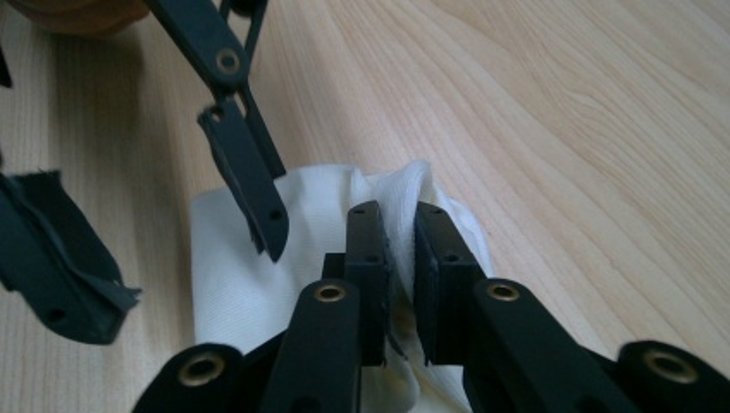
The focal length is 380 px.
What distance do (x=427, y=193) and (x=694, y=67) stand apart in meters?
0.21

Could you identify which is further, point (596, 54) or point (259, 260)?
point (596, 54)

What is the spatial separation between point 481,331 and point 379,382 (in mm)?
37

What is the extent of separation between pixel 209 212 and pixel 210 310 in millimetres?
31

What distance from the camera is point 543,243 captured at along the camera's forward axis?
146 millimetres

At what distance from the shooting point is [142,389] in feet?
0.35

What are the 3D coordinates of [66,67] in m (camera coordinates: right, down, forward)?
(-0.131, -0.061, 0.164)

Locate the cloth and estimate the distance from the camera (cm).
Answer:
(284, 284), 9.9 cm

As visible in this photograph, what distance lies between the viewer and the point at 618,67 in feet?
0.68

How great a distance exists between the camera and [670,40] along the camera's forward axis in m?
0.22

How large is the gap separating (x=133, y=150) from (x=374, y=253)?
0.398 feet

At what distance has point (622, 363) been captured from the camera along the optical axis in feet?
0.17

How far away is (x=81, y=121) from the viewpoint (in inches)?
5.95

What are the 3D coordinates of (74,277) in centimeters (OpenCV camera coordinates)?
(-6.1, 1.5, 7.8)

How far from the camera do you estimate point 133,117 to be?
0.506ft

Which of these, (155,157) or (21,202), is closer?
(21,202)

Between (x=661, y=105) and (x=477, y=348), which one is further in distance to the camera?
(x=661, y=105)

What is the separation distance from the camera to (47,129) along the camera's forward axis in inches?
5.80
